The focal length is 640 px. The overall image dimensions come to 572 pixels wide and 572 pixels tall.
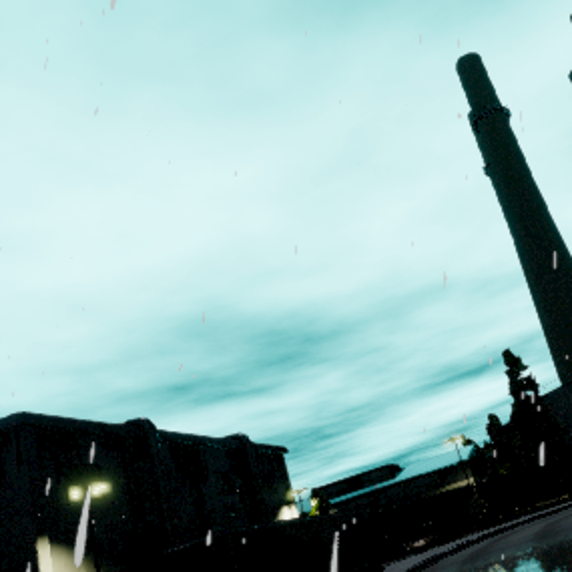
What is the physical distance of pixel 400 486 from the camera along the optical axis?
7442 centimetres

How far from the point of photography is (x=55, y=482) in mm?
44311

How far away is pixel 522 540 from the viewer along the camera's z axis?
102ft

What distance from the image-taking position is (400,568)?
36170 millimetres

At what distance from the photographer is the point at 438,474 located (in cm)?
7285

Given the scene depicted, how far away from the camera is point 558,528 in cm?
3117

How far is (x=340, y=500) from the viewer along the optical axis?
76568 millimetres
